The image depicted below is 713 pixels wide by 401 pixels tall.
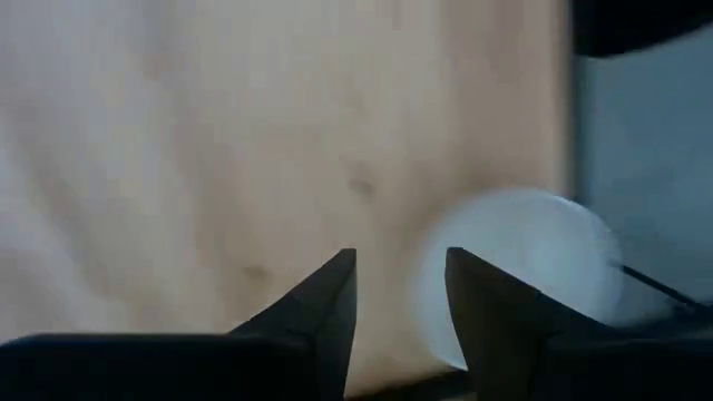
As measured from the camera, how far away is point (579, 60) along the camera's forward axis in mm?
301

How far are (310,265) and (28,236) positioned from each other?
0.724 ft

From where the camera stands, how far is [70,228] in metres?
0.282

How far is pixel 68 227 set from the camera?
0.922 feet

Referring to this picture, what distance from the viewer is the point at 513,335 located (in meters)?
0.064

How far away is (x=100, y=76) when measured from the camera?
258 millimetres

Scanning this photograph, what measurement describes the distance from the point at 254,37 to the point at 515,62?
208mm

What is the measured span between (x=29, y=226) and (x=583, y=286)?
48.9 cm

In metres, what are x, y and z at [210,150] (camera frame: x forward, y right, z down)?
(0.281, -0.117, -0.042)

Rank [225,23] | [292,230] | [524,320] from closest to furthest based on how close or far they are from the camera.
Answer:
1. [524,320]
2. [225,23]
3. [292,230]

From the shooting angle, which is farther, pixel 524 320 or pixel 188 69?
pixel 188 69

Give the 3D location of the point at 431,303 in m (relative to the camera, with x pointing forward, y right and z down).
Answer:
(0.339, 0.068, 0.093)

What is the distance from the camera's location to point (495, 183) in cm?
31.8

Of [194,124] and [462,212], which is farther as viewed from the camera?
[462,212]

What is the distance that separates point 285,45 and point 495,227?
23.5 cm

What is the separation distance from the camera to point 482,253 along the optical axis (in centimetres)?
33.3

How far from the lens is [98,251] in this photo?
0.947 ft
